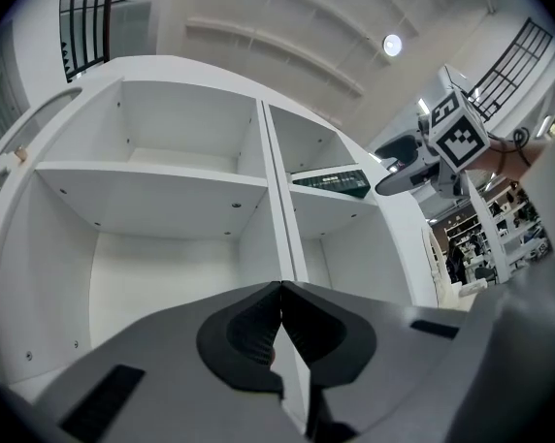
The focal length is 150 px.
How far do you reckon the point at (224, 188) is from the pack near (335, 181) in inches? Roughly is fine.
It's about 8 inches.
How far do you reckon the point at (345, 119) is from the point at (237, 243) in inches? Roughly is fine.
It's about 245 inches.
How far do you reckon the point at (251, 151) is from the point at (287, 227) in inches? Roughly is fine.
It's about 9 inches.
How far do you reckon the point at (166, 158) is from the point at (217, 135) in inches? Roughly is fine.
It's about 8 inches.
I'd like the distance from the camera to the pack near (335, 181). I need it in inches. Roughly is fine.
Maybe 11 inches.
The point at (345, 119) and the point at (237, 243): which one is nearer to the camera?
The point at (237, 243) is nearer.
